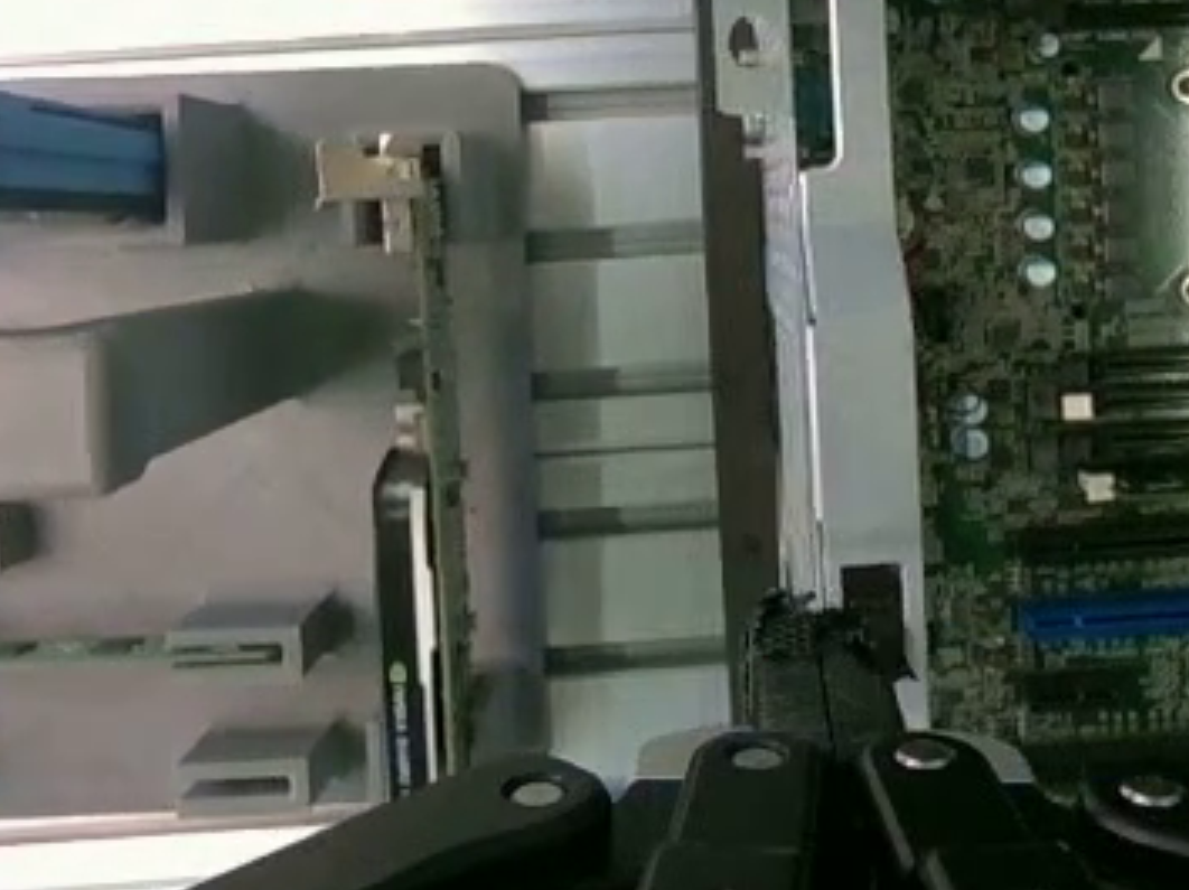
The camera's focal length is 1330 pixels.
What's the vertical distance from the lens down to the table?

The camera is at 376 millimetres.

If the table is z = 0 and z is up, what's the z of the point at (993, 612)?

Its height is 15 millimetres.

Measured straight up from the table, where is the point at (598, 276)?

Its height is 0 millimetres.

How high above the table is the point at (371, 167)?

Its height is 124 millimetres.

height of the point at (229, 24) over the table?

Its height is 0 millimetres.

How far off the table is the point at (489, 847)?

It's 285 millimetres up.

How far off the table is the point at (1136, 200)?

Its height is 18 millimetres.

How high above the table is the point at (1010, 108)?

Its height is 15 millimetres.

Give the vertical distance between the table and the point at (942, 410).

It's 16 millimetres up.

